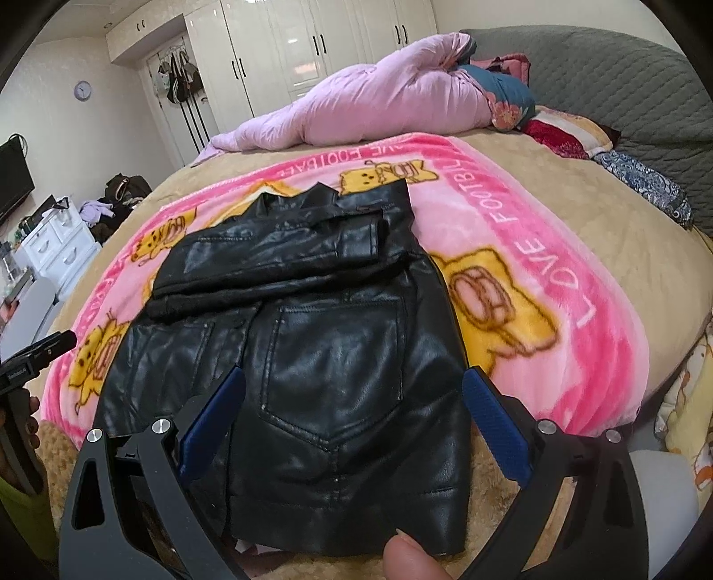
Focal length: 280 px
the depth at the black leather trousers at (x=312, y=357), in m? Maybe 0.243 m.
Roughly how far is the spot at pixel (x=449, y=202) from the pink cartoon blanket at (x=513, y=250) in the actual scene, in m? My estimate is 0.152 m.
If I'm looking through this camera, how far away is the spot at pixel (x=233, y=469), in m? About 0.186 m.
Which is farther from the spot the photo was taken from, the pink cartoon blanket at (x=513, y=250) or the spot at pixel (x=442, y=491)? The pink cartoon blanket at (x=513, y=250), it's more distant.
Taking the spot at pixel (x=263, y=479) as the reference, how far behind it is the spot at pixel (x=246, y=155) in depth, in m? 0.950 m more distance.
Is the spot at pixel (x=449, y=202) farther from the camera than the spot at pixel (x=525, y=437), or is it the other way around? The spot at pixel (x=449, y=202), I'd say.
Based on this photo, what's the distance between the spot at pixel (x=233, y=469) and the black leather trousers at (x=312, y=357), in m? About 0.130 m, straight-line.
